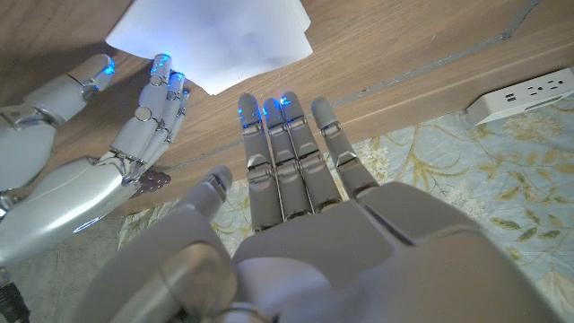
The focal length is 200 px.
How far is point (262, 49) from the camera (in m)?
0.201
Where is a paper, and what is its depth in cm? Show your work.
Position in the image: (230, 39)
Opposite edges: (114, 47), (310, 47)
Apparent size = 310 - 114 = 196 px
Real size ~ 17.7 cm
Distance from the camera = focal length * real size / apparent size = 200 * 17.7 / 196 = 18.1 cm
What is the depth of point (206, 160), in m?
0.462
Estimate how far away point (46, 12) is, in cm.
14.3
